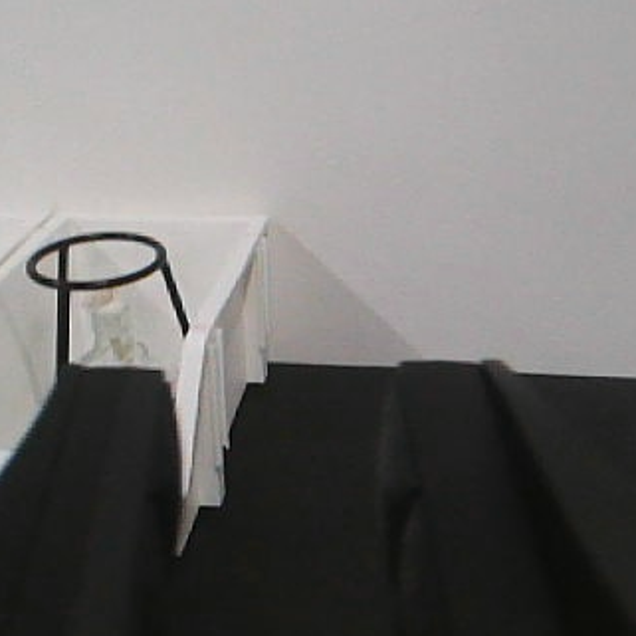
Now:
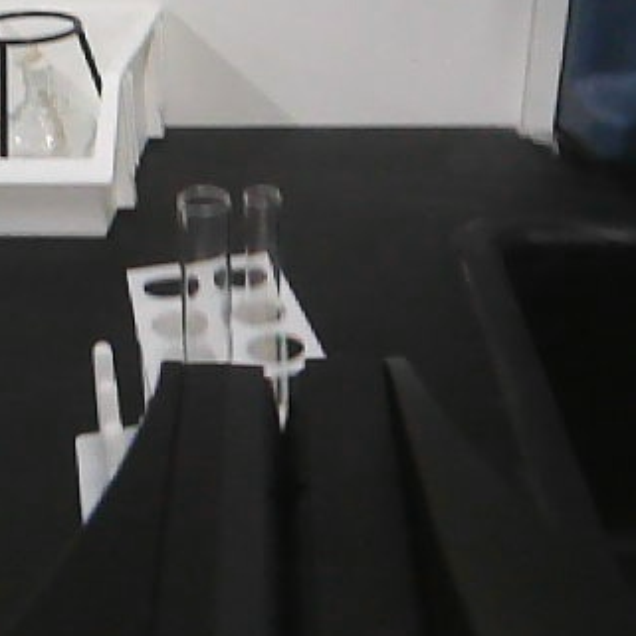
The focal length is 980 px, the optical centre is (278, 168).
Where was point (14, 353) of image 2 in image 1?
out of view
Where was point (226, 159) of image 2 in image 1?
[343, 418]
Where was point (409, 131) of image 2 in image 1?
[578, 382]
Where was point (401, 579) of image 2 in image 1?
on the gripper
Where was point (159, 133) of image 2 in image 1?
[260, 376]
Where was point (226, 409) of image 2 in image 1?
on the gripper
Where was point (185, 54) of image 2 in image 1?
[295, 277]
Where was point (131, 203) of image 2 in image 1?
[217, 498]
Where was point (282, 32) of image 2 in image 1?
[414, 254]
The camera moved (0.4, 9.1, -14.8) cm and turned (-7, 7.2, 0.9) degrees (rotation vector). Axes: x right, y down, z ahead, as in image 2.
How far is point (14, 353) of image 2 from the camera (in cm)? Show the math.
Same point in image 1: out of view, so can't triangulate
Estimated depth ≈ 54.9 cm
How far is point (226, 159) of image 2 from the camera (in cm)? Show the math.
Same point in image 1: (343, 418)
Lens distortion: small
With the camera's turn undone = (343, 418) rotated by (7, -7.2, -0.9) degrees = (222, 293)
Parallax in y = 293 - 159 = 134 px
Pixels from centre = 293 - 168 = 125 px
Depth = (focal length · move down - pixels from centre · move ahead) / parallax = (980 · 9.1 - 125 · (-14.8)) / 134 = (8918 - (-1850)) / 134 = 10768 / 134 = 80.4 cm
